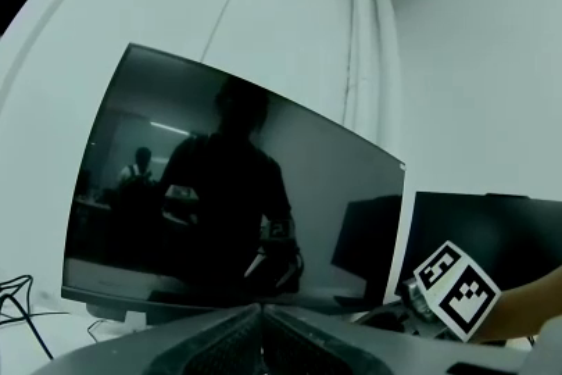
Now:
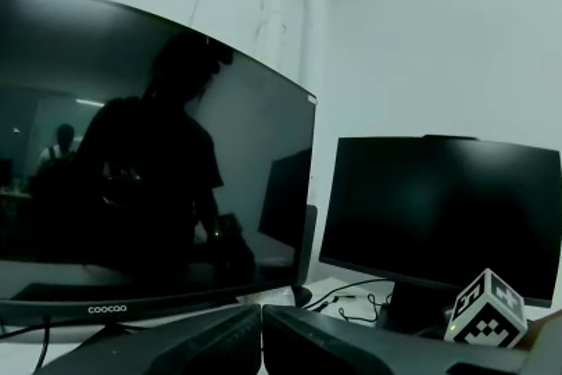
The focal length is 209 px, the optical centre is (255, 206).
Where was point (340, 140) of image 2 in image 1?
[417, 194]
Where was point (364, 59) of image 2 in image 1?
[434, 112]
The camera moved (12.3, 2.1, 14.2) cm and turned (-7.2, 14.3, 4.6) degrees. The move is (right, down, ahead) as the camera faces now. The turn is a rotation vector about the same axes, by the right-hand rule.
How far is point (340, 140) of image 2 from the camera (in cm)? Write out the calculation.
Same point in image 1: (417, 194)
Lens distortion: too large to triangulate
Estimated depth ~ 50.8 cm
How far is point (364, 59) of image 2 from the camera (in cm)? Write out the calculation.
Same point in image 1: (434, 112)
Lens distortion: too large to triangulate
Estimated depth ~ 67.8 cm
